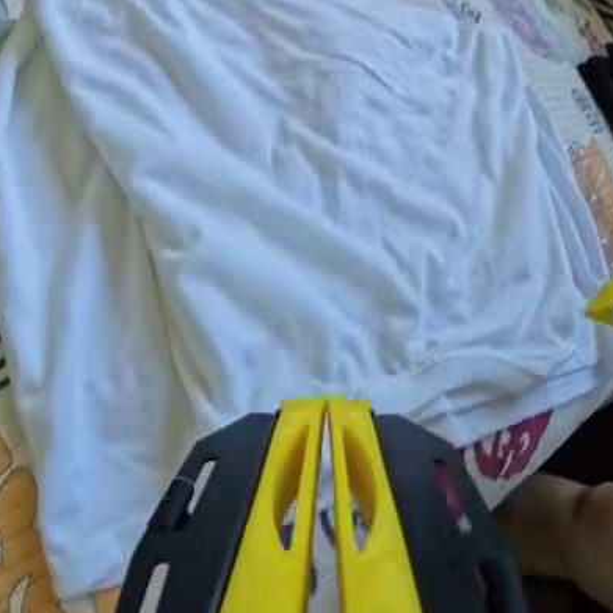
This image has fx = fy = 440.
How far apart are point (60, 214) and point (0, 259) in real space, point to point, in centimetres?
Close to 4.3 cm.
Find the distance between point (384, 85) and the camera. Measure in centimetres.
I'd say 35.0 cm.
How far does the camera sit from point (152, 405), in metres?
It's roughly 0.227 m from the lens.
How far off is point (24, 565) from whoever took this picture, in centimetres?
Estimated at 18.8 cm.
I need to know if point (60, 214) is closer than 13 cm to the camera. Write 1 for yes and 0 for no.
0
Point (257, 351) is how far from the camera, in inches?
9.9 in.
